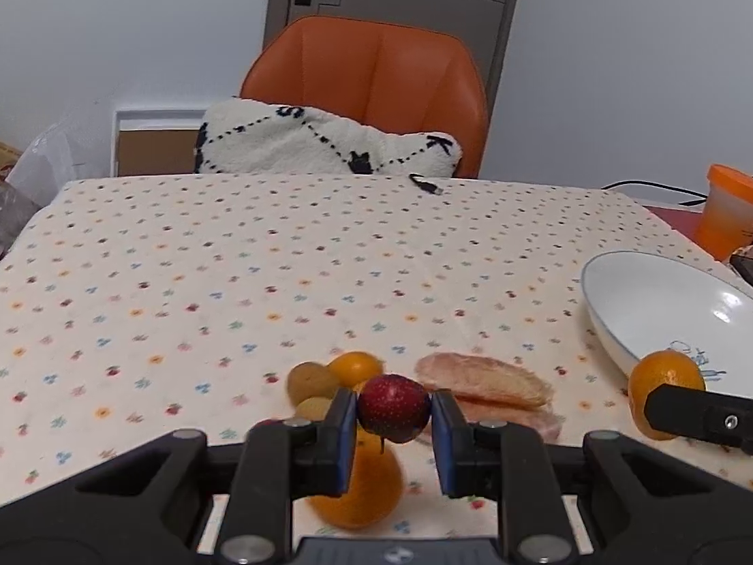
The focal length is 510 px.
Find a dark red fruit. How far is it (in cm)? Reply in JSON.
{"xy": [392, 405], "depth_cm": 14.2}
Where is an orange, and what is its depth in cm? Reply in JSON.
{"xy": [661, 368], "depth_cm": 18.8}
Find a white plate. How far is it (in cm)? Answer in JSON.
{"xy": [646, 300], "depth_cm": 38.6}
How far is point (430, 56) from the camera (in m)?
0.939
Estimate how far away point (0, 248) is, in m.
1.265
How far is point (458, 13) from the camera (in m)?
1.653
